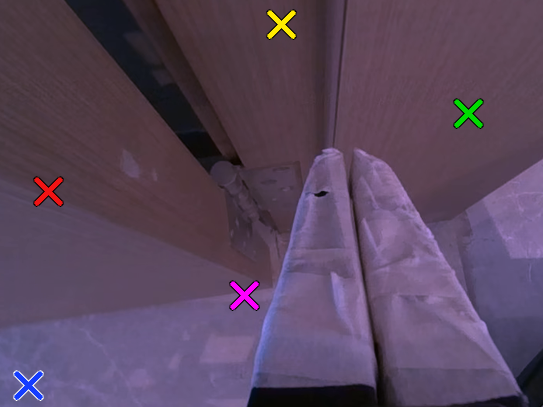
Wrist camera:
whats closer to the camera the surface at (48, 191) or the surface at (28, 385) surface at (48, 191)
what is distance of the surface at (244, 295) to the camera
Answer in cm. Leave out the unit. 69.6
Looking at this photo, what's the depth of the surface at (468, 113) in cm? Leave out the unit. 25.9
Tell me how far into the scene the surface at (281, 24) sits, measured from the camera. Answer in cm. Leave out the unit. 18.0
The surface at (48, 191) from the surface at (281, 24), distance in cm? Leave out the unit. 10.2
